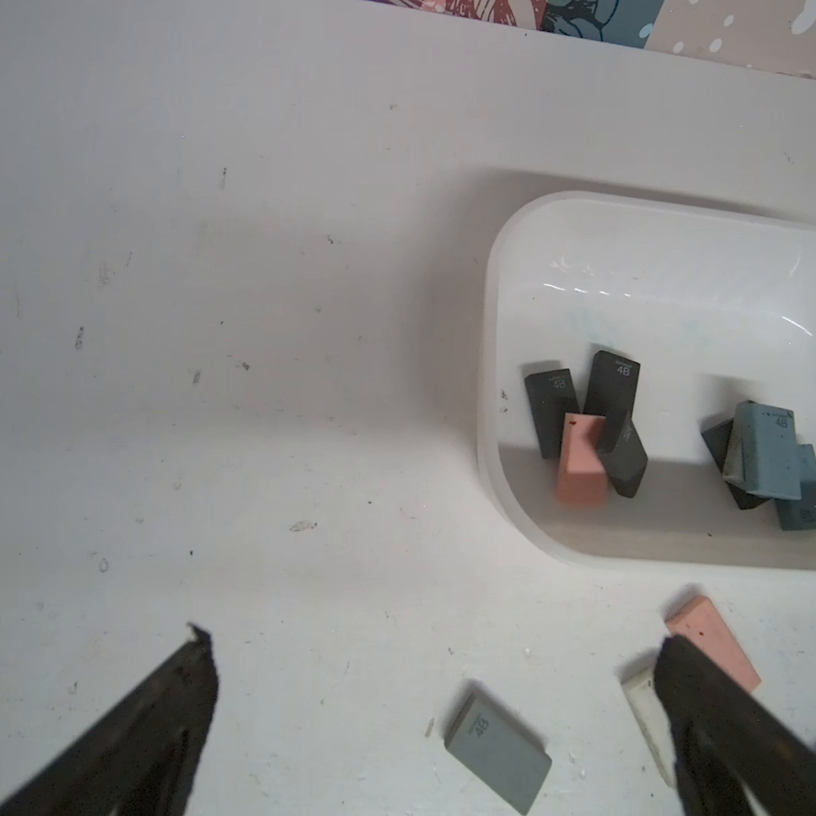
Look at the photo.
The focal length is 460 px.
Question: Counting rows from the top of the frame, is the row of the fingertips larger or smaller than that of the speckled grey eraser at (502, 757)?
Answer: smaller

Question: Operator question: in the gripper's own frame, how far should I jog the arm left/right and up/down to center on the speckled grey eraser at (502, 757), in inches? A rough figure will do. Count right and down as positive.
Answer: 1, 6

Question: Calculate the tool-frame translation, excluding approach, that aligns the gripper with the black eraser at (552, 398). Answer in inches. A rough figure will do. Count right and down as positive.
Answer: 3, 1

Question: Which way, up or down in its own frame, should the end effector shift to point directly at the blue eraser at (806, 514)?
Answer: down

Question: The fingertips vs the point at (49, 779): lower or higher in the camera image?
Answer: higher

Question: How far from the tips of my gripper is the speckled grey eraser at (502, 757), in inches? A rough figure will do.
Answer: 6

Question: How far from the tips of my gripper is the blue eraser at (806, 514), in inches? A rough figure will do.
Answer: 10

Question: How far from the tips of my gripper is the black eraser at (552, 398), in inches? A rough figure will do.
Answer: 7

